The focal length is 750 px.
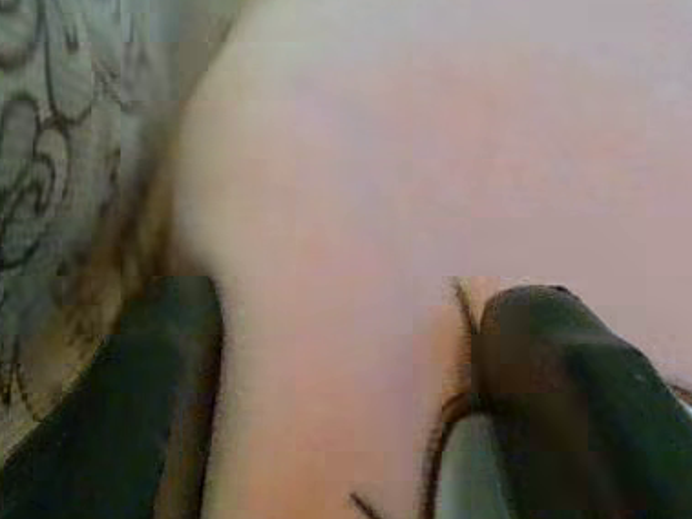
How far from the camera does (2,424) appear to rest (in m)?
0.087

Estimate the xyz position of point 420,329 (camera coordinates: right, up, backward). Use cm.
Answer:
(1.0, -0.9, -10.1)

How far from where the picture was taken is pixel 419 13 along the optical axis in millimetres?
144

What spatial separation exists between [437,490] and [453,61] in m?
0.079

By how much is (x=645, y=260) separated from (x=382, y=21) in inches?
2.50

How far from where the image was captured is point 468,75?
13.5 cm

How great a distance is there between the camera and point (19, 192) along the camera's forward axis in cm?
8.5

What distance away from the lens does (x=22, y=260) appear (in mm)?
88

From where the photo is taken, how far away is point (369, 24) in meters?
0.138

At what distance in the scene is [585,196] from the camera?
0.124 m

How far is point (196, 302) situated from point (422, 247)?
38mm

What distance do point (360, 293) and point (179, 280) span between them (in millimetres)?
24

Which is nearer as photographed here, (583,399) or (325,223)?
(583,399)

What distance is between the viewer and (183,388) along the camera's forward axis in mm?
73

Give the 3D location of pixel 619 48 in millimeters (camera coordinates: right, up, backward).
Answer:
(54, 42, -149)

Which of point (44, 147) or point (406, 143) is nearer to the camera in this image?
point (44, 147)

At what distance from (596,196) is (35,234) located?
8.6 cm

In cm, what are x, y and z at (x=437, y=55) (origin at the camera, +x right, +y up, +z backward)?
(1.7, 3.7, -13.7)

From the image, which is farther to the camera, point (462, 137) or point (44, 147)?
point (462, 137)

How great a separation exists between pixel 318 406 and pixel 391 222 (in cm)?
3.2

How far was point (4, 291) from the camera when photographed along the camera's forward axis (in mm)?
86
